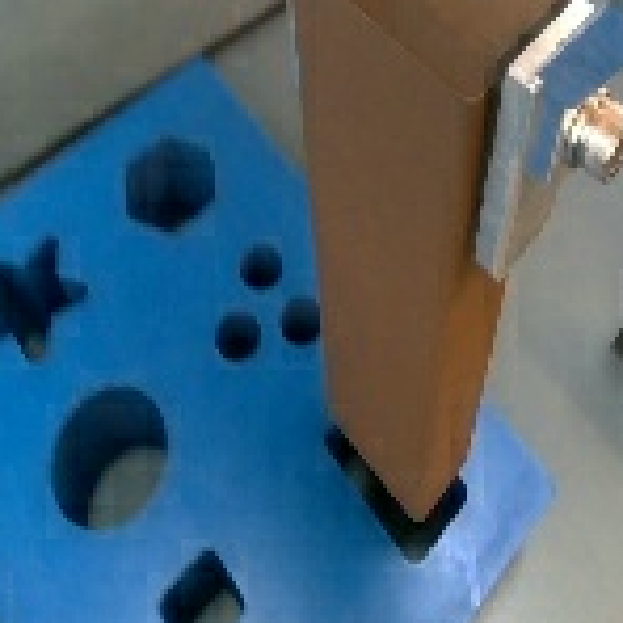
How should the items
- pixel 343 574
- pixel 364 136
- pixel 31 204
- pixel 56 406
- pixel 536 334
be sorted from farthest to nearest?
pixel 536 334, pixel 31 204, pixel 56 406, pixel 343 574, pixel 364 136

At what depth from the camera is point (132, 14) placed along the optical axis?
1.222 ft

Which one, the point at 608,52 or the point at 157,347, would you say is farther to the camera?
the point at 157,347

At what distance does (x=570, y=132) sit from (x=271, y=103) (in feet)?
0.955

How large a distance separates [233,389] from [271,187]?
75mm

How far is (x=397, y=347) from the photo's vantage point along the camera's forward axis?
0.171 meters

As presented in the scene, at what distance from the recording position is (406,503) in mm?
220

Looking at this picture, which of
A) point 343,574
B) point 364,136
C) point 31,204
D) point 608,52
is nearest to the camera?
point 608,52

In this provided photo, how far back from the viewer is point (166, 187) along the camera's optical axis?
13.02 inches

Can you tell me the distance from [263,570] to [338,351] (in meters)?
0.069

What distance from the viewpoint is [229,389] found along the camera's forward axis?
0.259m

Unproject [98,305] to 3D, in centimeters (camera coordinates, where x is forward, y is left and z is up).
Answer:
(27.4, 8.5, 0.2)

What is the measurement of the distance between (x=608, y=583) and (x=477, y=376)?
13.9cm

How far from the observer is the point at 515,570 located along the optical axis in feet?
0.916

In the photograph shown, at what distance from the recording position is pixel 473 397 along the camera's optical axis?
195 millimetres

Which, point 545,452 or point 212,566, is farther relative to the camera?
point 545,452

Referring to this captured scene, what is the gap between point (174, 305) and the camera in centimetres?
27.4

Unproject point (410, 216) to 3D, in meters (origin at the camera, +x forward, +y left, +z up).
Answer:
(0.137, -0.021, 0.015)

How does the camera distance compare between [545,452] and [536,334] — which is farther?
[536,334]

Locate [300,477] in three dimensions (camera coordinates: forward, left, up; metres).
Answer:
(0.245, 0.003, -0.046)

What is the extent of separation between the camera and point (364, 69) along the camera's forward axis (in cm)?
12.7

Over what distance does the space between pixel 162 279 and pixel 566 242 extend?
210 millimetres

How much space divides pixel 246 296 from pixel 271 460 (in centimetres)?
5.4
